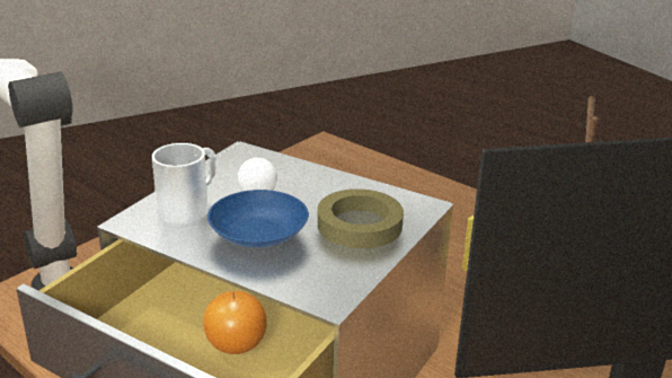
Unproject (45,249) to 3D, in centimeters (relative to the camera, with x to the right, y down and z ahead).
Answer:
(-47.0, 9.9, 123.3)

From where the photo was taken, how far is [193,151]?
1.064 metres

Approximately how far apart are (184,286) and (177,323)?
8.5 cm

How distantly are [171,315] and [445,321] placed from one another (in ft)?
1.520

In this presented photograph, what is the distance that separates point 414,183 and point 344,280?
78.0 centimetres

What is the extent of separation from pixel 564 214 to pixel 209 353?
1.535 ft

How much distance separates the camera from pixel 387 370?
1054mm

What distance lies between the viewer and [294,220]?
40.91 inches

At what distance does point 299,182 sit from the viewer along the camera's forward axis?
3.799ft

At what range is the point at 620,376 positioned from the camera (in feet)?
3.421

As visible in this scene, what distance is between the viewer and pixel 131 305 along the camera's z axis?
108.4 cm

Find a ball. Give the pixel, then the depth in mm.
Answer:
(257, 175), 1079 mm

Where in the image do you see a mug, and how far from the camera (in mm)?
(182,182), 1016 mm

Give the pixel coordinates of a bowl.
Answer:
(257,218)

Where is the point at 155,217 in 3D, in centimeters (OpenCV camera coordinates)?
(-24.9, 3.9, 106.0)

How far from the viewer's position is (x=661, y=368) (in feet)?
3.427

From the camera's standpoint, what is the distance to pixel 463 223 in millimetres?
1558
